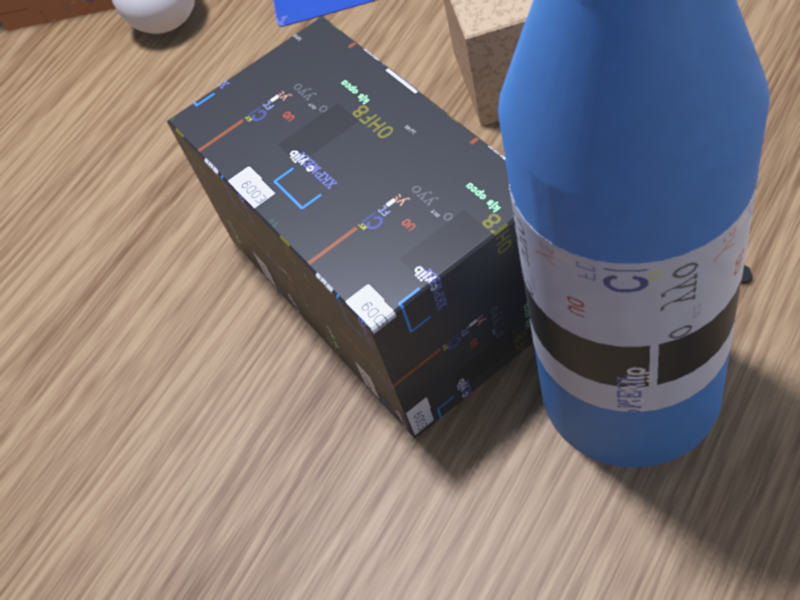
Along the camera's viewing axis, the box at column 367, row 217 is 0.308 meters out.
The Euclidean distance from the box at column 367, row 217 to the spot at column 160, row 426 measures 0.121 meters.
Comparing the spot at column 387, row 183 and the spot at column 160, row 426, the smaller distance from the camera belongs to the spot at column 387, row 183.
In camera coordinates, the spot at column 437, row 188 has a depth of 0.309 meters.
